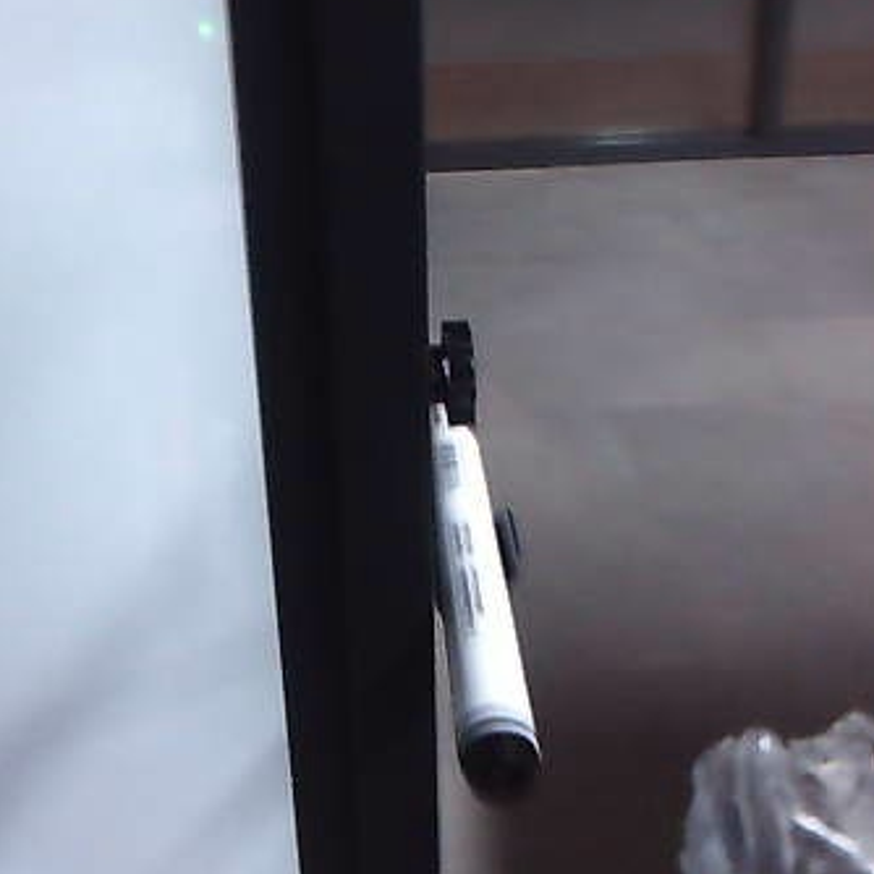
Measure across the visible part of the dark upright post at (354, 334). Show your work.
Physical size ≈ 3.7 cm
Edges: (255, 336), (425, 333)
Size in pixels = √((425 - 255)² + (336 - 333)²) = 170 px
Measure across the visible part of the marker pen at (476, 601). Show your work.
Physical size ≈ 1.5 cm
Edges: (441, 606), (508, 597)
Size in pixels = √((508 - 441)² + (606 - 597)²) = 68 px
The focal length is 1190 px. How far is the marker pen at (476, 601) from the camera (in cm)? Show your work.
Distance from the camera = focal length × physical size / size in pixels = 1190 × 1.5 / 68 = 26.2 cm
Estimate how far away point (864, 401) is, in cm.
195.7
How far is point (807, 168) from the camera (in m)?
2.983
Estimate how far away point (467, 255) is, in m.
2.573
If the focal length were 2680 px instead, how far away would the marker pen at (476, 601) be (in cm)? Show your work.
Distance from the camera = focal length × physical size / size in pixels = 2680 × 1.5 / 68 = 59.1 cm
